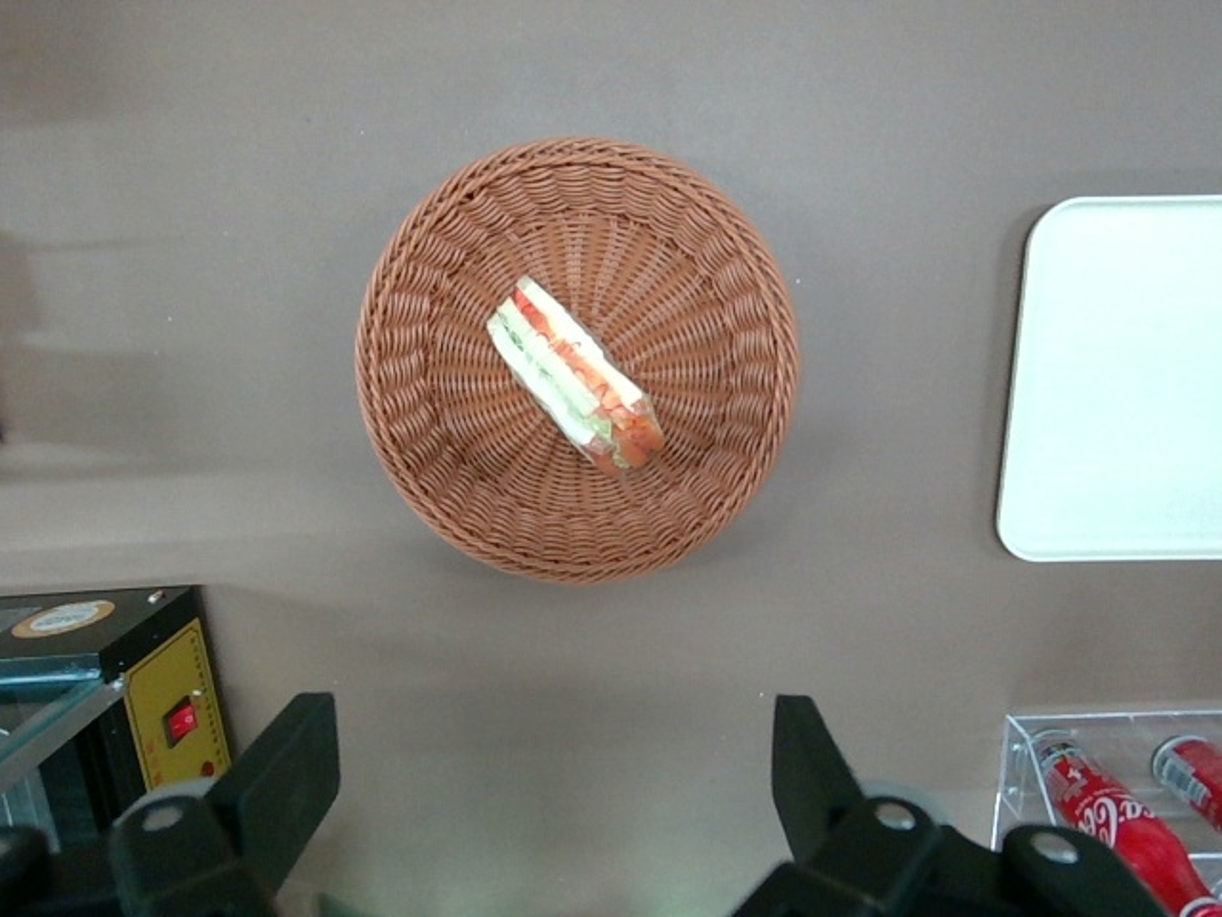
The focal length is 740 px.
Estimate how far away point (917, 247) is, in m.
0.523
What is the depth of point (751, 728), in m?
0.607
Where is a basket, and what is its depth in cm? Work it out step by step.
Position in the image: (646, 253)
Edge pixels: (420, 204), (731, 516)
Apparent size = √((731 − 420)² + (516 − 204)²) = 441 px
True size ≈ 28.7 cm
Depth = focal length × true size ÷ apparent size = 740 × 28.7 ÷ 441 = 48.2 cm
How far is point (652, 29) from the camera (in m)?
0.493
